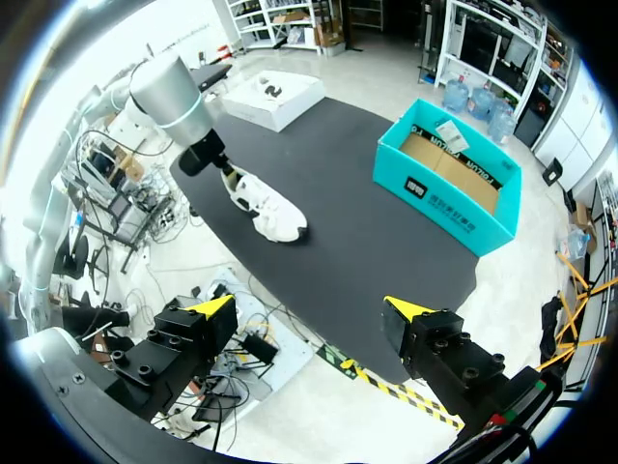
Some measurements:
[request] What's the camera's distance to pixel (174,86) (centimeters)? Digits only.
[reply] 20.8
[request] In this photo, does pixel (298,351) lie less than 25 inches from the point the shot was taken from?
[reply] No.
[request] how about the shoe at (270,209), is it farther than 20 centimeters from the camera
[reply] Yes.
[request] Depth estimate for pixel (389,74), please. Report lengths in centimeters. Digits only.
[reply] 210.3
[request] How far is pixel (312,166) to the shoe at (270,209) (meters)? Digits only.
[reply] 0.218
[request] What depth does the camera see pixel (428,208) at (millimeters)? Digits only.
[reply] 466
